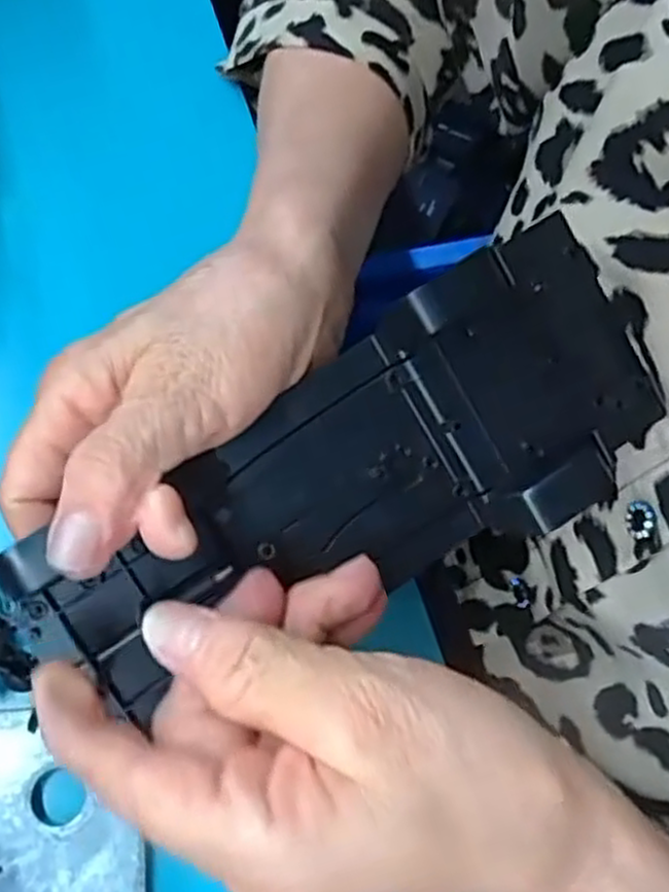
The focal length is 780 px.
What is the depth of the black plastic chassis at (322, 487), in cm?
22.3
